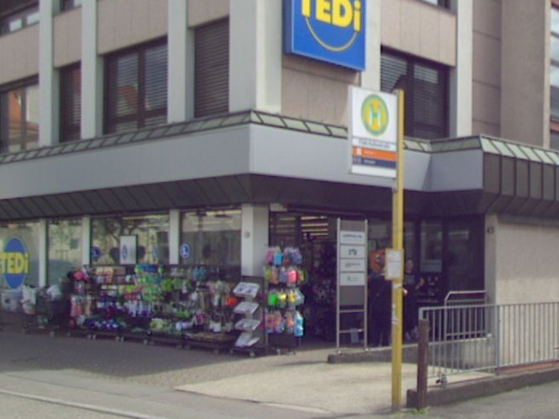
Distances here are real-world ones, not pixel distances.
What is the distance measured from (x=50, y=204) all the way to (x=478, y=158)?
8.97 metres

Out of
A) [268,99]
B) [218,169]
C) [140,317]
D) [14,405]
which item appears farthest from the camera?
[140,317]

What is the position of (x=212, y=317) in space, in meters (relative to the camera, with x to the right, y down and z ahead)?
(-1.15, 1.85, 15.02)

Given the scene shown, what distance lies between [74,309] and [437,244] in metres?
8.23

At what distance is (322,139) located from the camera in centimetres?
1463

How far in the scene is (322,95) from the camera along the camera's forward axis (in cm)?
1635

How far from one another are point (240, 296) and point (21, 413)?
16.0 feet

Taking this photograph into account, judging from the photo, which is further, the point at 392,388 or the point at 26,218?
the point at 26,218

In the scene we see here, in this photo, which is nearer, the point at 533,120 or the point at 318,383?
the point at 318,383

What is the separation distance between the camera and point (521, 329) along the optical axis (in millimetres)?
17277

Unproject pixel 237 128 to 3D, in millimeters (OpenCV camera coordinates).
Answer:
(-633, -1237, 13834)

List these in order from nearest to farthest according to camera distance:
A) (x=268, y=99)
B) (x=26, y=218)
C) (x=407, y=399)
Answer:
(x=407, y=399)
(x=268, y=99)
(x=26, y=218)

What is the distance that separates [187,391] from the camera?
452 inches

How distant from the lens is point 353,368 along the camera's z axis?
43.5ft

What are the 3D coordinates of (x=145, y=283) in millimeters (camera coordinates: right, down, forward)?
(-2537, 1389, 16573)

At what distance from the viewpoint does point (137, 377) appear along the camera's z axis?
42.8 ft

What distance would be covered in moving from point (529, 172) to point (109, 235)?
29.9 ft

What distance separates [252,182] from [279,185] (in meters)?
0.56

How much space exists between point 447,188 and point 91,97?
8.08m

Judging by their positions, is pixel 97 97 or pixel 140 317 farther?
pixel 97 97

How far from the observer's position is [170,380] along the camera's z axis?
1240 centimetres

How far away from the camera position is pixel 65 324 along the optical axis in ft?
64.3

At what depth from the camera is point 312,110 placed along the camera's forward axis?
52.7ft
